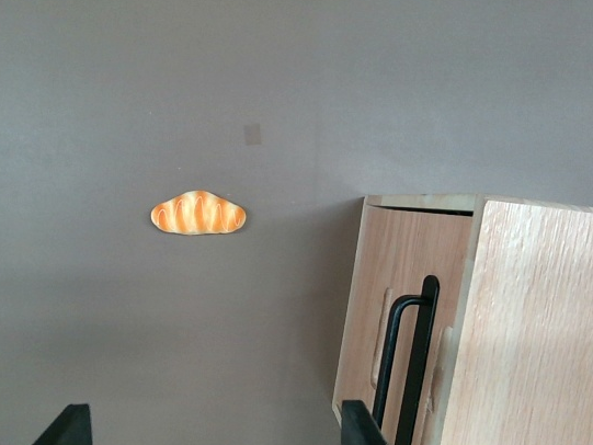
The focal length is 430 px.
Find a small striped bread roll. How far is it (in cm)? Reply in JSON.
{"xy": [194, 213], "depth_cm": 60.0}
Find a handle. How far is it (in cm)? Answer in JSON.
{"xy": [425, 300], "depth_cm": 38.2}
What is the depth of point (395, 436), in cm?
41.5
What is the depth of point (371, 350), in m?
0.536
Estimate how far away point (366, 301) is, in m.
0.573
